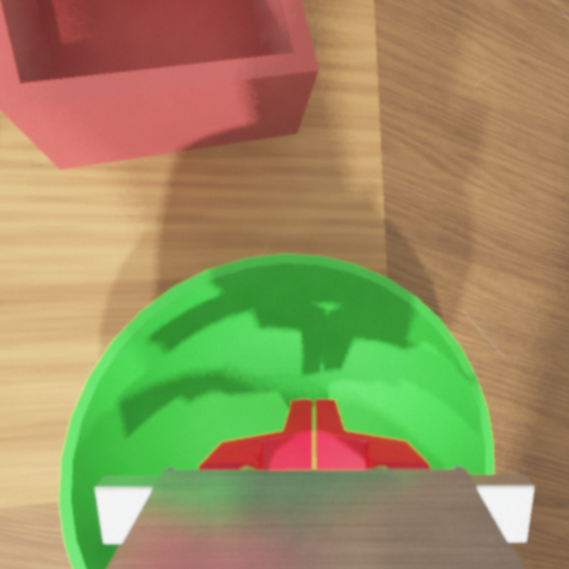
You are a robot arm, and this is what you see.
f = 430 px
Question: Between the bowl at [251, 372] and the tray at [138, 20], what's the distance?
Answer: 15.1 cm

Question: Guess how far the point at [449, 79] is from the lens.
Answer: 20.5 cm

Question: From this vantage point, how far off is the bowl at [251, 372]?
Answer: 17.2 cm

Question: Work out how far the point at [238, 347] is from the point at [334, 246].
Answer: 6.1 cm

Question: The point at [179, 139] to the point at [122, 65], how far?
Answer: 4.0 cm

